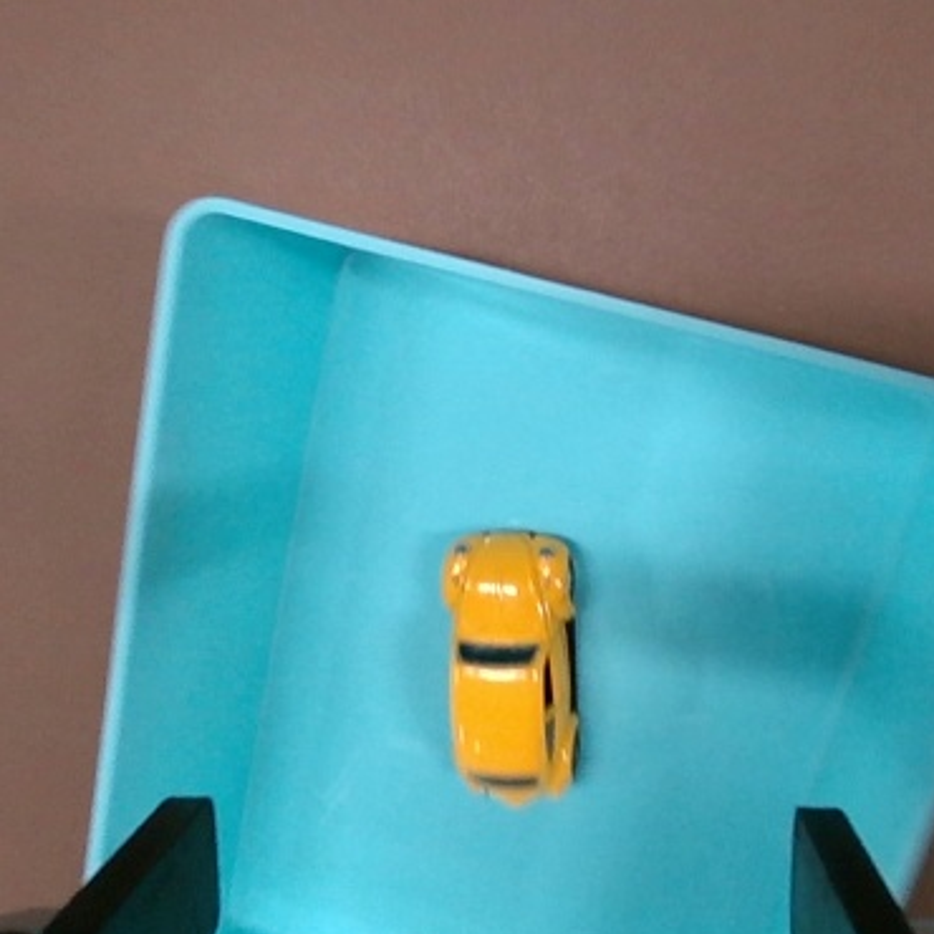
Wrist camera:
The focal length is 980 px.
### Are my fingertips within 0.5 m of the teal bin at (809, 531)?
Yep.

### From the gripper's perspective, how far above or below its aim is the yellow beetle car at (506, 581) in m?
up: 0.015

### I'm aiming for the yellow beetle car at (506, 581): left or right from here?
left

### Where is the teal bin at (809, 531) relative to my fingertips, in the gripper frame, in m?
right: 0.097, up: 0.031 and forward: 0.194

